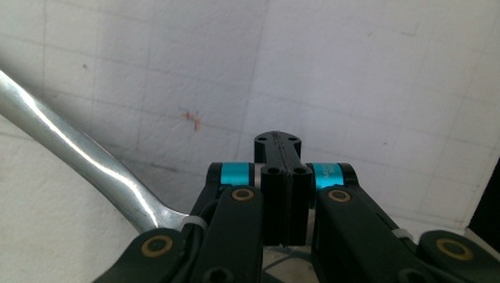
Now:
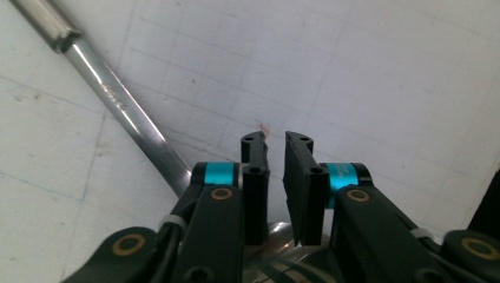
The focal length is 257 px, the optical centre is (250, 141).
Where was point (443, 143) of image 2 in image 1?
[436, 104]
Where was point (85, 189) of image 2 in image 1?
out of view
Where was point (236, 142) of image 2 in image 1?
[158, 141]
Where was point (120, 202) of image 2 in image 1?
[31, 236]
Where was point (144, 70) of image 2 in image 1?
[13, 59]
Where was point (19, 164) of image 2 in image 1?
out of view
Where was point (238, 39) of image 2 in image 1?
out of view
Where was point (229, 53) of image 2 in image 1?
[124, 19]
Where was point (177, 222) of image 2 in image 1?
on the gripper
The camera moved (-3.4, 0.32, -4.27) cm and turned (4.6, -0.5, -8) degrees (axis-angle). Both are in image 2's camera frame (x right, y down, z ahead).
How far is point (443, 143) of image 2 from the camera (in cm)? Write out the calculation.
In image 1: (436, 104)
Lens distortion: small
Without the rotation = (436, 104) rotated by (-4.6, 0.5, 8) degrees = (441, 151)
Disparity in y = 151 - 143 = 8 px, too small to triangulate
Estimated depth ≈ 15.9 cm
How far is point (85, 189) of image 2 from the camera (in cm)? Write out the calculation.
In image 1: out of view, so can't triangulate
Estimated depth ≈ 17.7 cm
